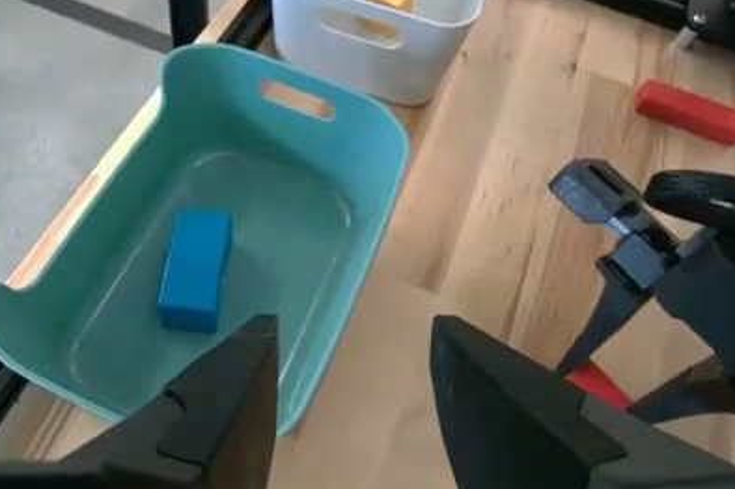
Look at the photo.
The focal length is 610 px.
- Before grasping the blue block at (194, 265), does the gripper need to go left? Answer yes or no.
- Yes
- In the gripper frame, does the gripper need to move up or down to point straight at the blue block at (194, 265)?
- Down
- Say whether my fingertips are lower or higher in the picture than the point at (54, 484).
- Higher
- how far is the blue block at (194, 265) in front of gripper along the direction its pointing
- Approximately 19.5cm
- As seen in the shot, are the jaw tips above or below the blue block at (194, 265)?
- Below
